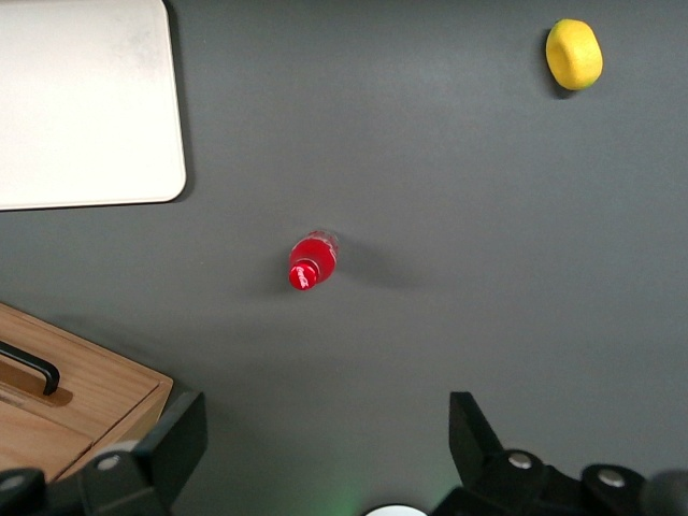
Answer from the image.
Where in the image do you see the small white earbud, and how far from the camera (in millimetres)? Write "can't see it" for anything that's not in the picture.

can't see it

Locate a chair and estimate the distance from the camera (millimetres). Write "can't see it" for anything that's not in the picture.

can't see it

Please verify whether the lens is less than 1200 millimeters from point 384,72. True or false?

True.

